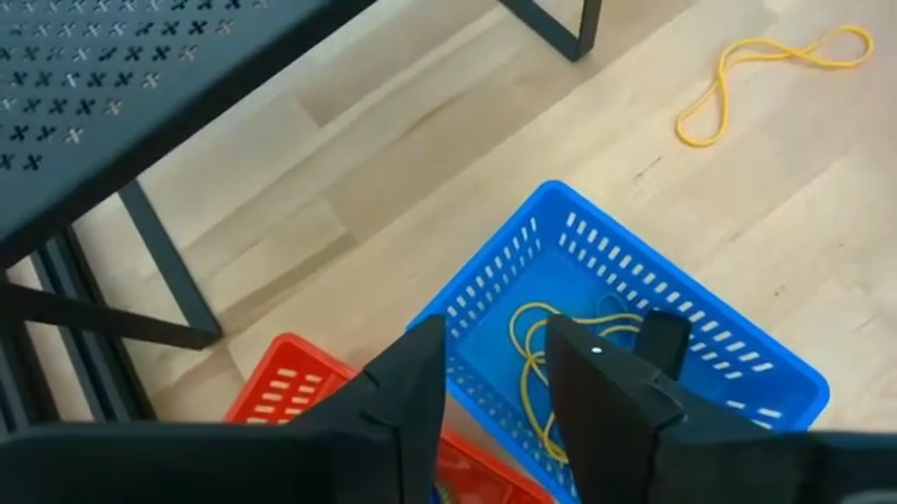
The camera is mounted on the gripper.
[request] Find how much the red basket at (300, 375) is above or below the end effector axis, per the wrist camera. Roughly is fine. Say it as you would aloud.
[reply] Ninety-one millimetres down.
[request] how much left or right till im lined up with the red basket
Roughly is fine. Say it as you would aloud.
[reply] Ninety-four millimetres left.
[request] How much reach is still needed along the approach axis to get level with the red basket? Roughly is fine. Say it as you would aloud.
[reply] One hundred fifteen millimetres.
